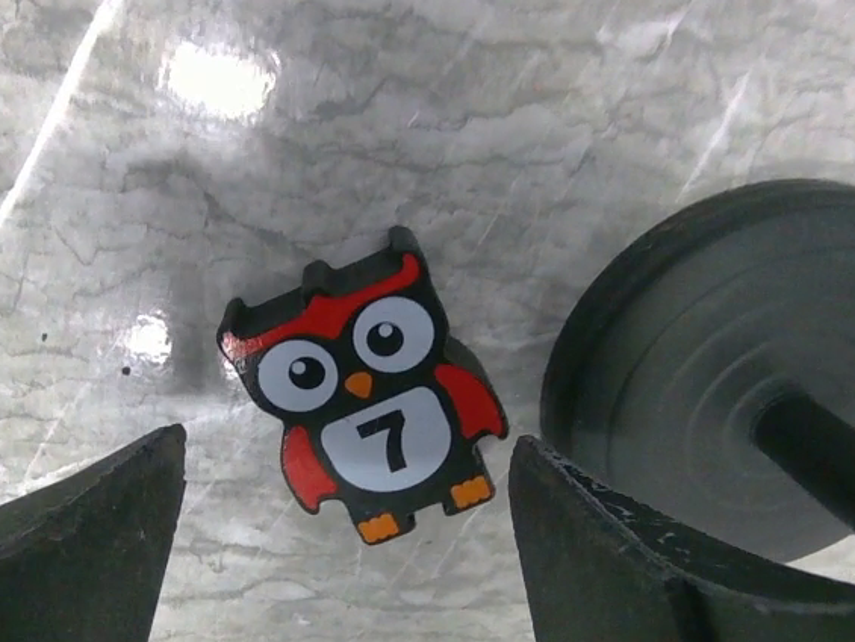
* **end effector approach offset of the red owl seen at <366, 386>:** 8 mm
